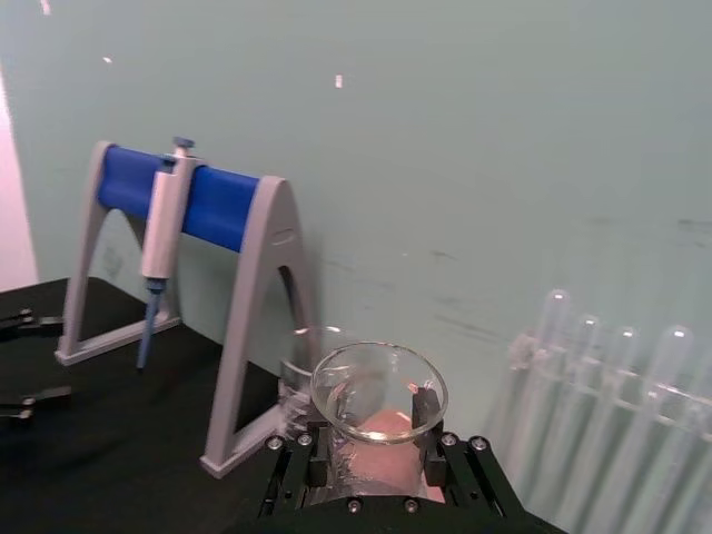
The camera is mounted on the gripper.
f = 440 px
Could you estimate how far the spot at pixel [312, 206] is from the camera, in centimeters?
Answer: I'd say 47.8 centimeters.
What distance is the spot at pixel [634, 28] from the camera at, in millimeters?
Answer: 281 millimeters.
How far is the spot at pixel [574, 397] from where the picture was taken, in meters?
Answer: It's roughly 0.357 meters from the lens.
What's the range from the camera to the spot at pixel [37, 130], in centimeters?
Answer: The depth is 83.7 centimeters.
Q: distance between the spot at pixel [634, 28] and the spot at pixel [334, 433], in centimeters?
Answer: That's roughly 31.4 centimeters.
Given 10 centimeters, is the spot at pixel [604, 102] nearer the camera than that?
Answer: No
